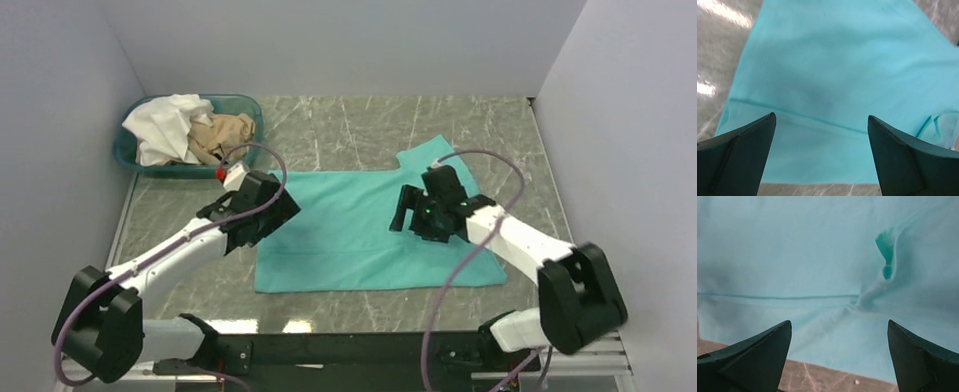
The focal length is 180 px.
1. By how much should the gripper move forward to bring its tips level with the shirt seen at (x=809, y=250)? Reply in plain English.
That'd be 10.4 cm.
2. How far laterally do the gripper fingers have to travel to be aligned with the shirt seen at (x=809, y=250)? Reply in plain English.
Maybe 3.8 cm to the left.
